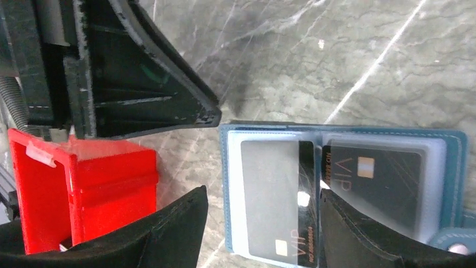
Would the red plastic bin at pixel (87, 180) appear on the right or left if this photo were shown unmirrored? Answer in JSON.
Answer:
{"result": "left"}
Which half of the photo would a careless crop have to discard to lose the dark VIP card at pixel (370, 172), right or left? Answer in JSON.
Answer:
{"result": "right"}
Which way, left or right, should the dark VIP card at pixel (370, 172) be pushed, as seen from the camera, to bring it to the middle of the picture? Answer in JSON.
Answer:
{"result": "left"}
